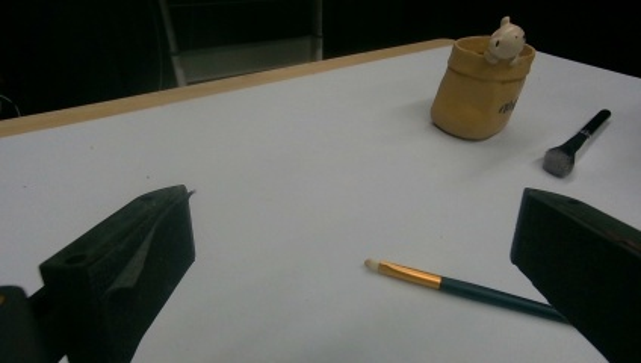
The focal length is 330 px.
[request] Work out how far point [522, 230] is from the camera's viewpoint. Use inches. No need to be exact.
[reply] Depth: 3 in.
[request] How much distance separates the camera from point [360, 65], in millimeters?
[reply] It's roughly 494 mm from the lens.
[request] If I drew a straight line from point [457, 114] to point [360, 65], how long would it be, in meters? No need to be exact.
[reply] Best guess: 0.23 m.
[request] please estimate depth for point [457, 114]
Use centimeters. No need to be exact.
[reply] 31 cm, roughly.
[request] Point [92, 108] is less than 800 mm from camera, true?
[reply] Yes.
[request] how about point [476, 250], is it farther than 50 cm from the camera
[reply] No.
